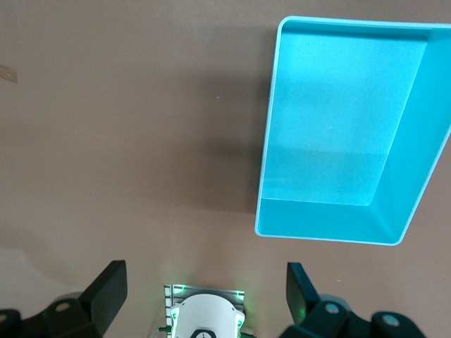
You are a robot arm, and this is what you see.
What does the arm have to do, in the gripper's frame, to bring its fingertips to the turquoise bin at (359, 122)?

right 236 mm, up 105 mm and forward 304 mm

